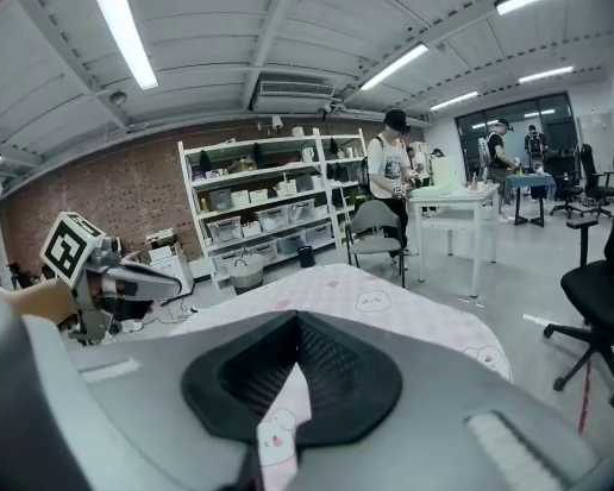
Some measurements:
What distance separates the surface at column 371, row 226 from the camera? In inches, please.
68.2 inches

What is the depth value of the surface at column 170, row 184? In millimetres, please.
2221 millimetres

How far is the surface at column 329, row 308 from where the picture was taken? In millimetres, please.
420 millimetres

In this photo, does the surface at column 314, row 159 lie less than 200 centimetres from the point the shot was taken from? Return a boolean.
false

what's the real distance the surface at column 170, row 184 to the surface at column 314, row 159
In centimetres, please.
236.7 centimetres

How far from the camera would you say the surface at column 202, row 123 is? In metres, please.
2.175 metres

